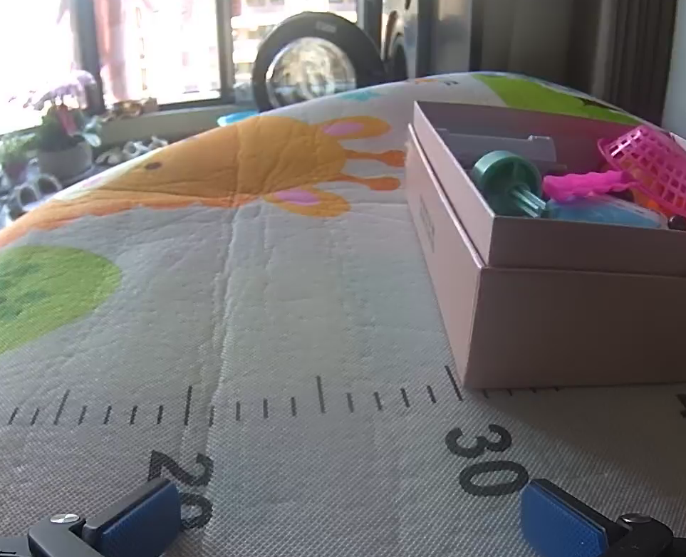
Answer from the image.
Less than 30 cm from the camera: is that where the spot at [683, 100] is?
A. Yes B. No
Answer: B.
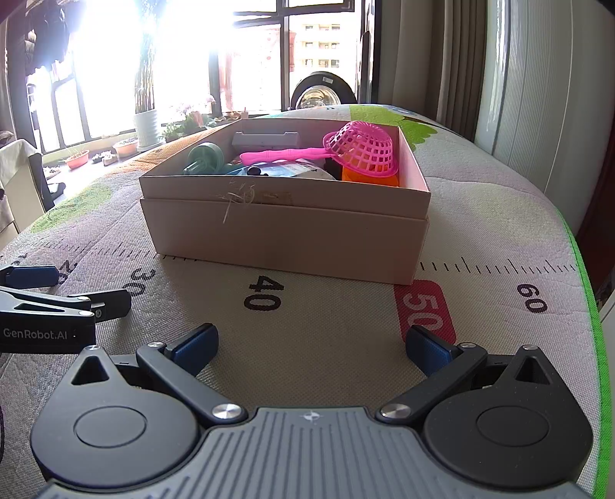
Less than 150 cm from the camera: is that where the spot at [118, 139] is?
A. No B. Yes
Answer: A.
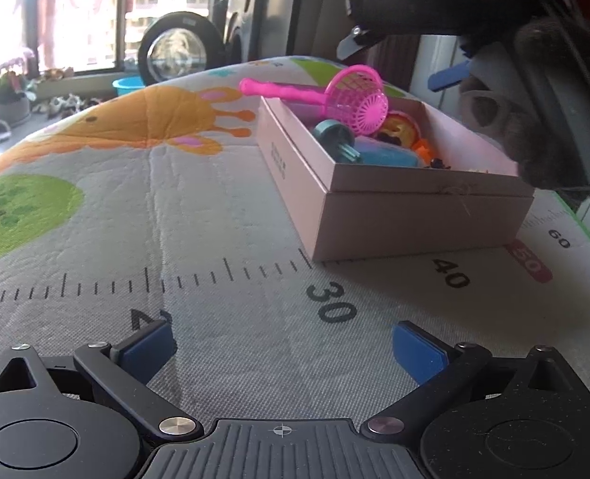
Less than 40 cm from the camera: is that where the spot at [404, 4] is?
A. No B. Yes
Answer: B.
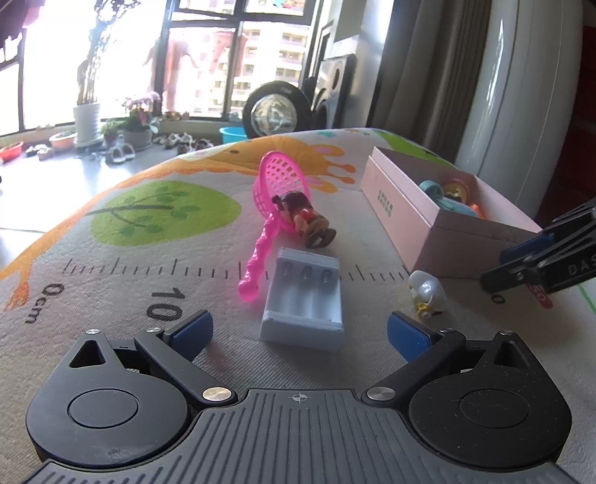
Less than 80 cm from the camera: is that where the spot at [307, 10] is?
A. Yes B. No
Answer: B.
